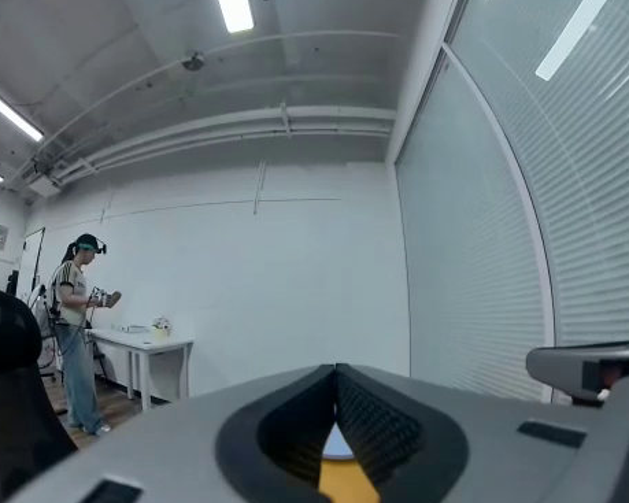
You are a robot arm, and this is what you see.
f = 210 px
Query: Determine whether pixel 467,344 is positioned farther from the camera than pixel 230,288.
Result: No.
Query: Determine whether pixel 241,184 is positioned farther from the camera than pixel 225,380.
Result: Yes.
Query: Determine whether pixel 330,126 is positioned farther from the camera than pixel 350,151.
Result: No.
Query: What's the camera depth reading for pixel 373,200? Measure in m.
Result: 1.95 m.
Query: What is the distance between pixel 230,288 and pixel 241,184, measured point to point? Measure in m.
Result: 1.10 m.
